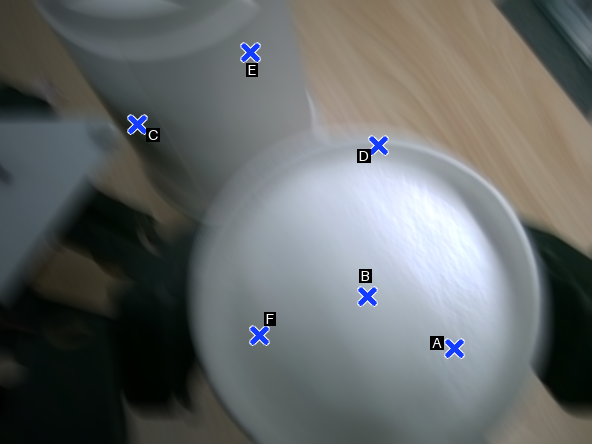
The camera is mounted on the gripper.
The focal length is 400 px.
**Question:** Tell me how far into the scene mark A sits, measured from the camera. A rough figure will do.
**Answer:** approximately 0.07m

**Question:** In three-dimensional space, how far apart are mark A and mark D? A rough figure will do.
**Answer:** approximately 0.04m

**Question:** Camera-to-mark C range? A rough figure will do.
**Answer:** approximately 0.13m

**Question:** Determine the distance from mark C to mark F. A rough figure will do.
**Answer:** approximately 0.09m

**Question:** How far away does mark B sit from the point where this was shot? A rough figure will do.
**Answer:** approximately 0.08m

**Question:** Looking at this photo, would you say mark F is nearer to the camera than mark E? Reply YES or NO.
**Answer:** YES

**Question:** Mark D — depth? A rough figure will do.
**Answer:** approximately 0.08m

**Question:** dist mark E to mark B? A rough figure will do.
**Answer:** approximately 0.08m

